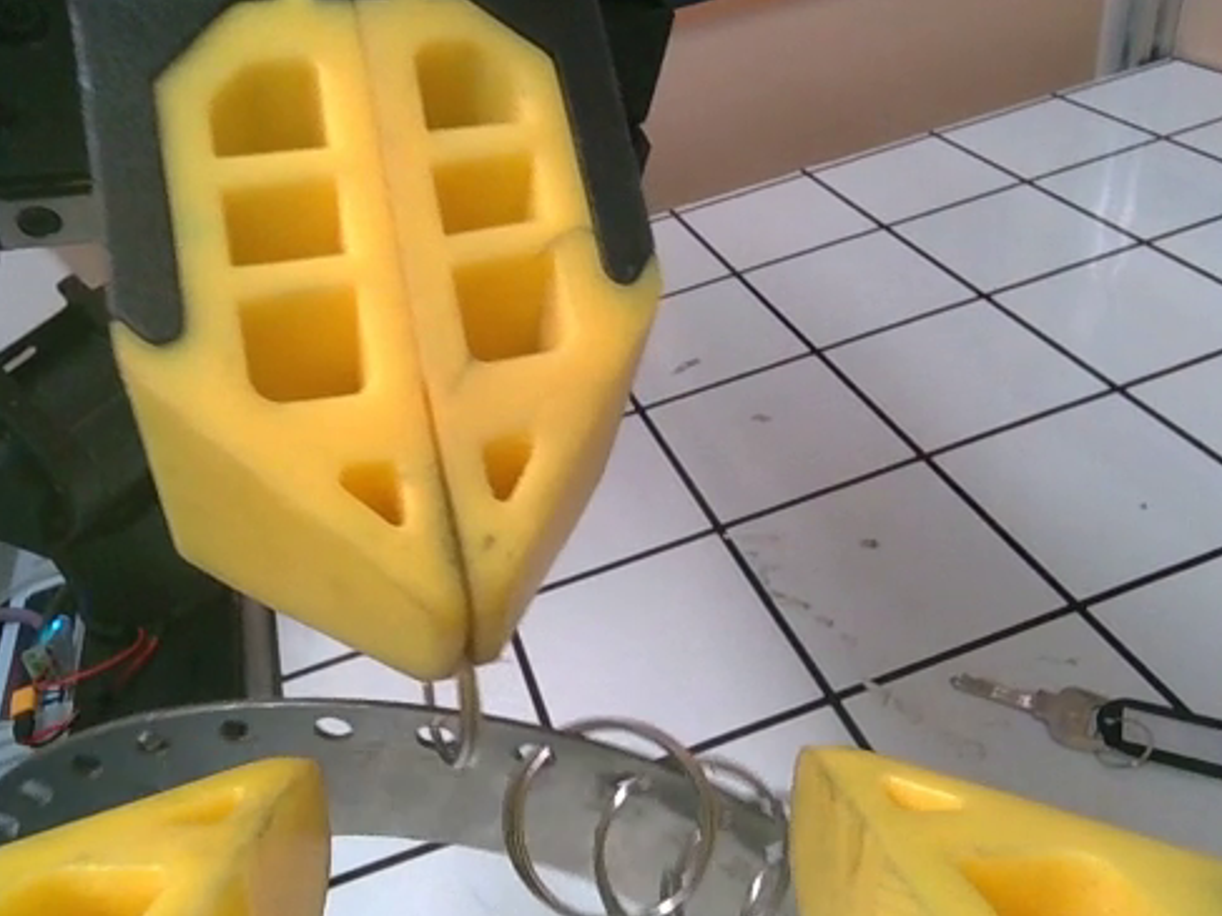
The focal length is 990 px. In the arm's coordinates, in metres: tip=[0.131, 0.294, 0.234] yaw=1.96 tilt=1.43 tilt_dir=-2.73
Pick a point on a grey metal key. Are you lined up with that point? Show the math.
Grey metal key: at (1067, 711)
Going straight down, the gripper lands: below the picture
Offset right in the picture ≈ 0.141 m
Offset up in the picture ≈ 0.165 m
Picture right, in the arm's axes = (cos(yaw), sin(yaw)) = (cos(1.96), sin(1.96)) = (-0.379, 0.925)
Picture up, in the arm's axes = (-sin(yaw), cos(yaw)) = (-0.925, -0.379)
Move = offset right × picture right + offset up × picture up = 0.141 × (-0.379, 0.925) + 0.165 × (-0.925, -0.379) = (-0.206, 0.068) m
New position = tip + move = (0.131, 0.294) + (-0.206, 0.068) = (-0.075, 0.362) m
Distance to move = √((-0.206)² + 0.068²) = 0.217 m
Lined up (within 0.02 m)? 0.217 ≥ 0.02, so no
